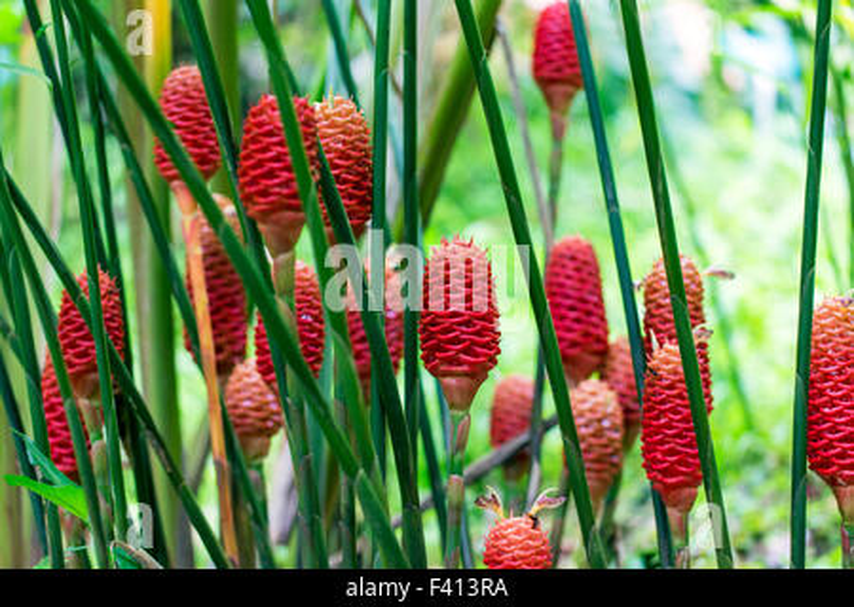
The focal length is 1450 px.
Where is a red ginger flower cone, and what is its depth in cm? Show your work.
Location: (670, 429)
Edge pixels: (668, 342), (680, 515)
Apparent span = sqrt((680 - 668)**2 + (515 - 342)**2) = 173 px
Physical span ~ 10.3 cm
Depth = focal length * physical span / apparent span = 1450 * 10.3 / 173 = 86.3 cm
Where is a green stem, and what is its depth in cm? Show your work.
Location: (456, 488)
Edge pixels: (450, 568), (460, 412)
Apparent span = sqrt((460 - 450)**2 + (568 - 412)**2) = 156 px
Physical span ~ 9.0 cm
Depth = focal length * physical span / apparent span = 1450 * 9.0 / 156 = 83.7 cm
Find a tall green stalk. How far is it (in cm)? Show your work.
Location: (114, 361)
Edge pixels: (0, 171), (221, 566)
Apparent span = sqrt((221 - 0)**2 + (566 - 171)**2) = 453 px
Physical span ~ 27.3 cm
Depth = focal length * physical span / apparent span = 1450 * 27.3 / 453 = 87.4 cm
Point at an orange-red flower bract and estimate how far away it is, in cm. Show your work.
Location: (460, 319)
Edge pixels: (458, 238), (462, 408)
Apparent span = sqrt((462 - 458)**2 + (408 - 238)**2) = 170 px
Physical span ~ 9.5 cm
Depth = focal length * physical span / apparent span = 1450 * 9.5 / 170 = 81.0 cm
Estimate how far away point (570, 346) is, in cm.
102.5
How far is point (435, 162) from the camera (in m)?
1.08
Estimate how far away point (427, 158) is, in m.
1.08
